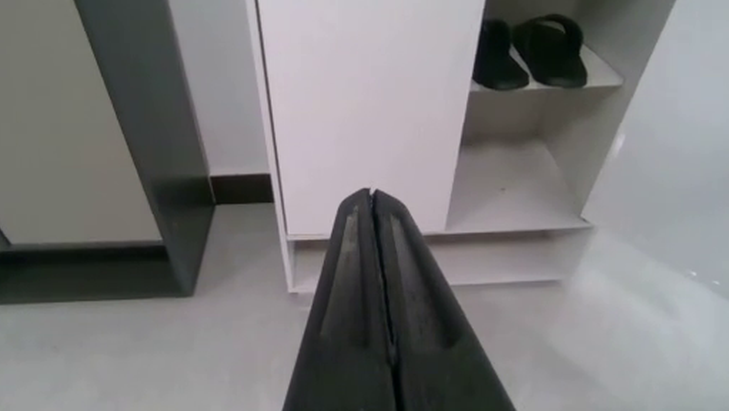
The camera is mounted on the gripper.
Can you tell how far the spot at (160,117) is from the camera? Answer: approx. 0.693 m
Depth to the spot at (721,343), please. Answer: approx. 0.762 m
1 m — is the spot at (181,36) closer than that to the camera? Reply YES or NO. Answer: YES
Assess if the spot at (425,129) is at a larger distance from the camera than the spot at (594,261). Reply YES or NO. Answer: NO
What is the depth value of the spot at (470,200)? Answer: approx. 0.784 m
What's the depth of the spot at (507,149) in this frame? Answer: approx. 0.889 m
How long would a straight line from the spot at (594,261) to the spot at (470,200) be? Answer: approx. 0.282 m
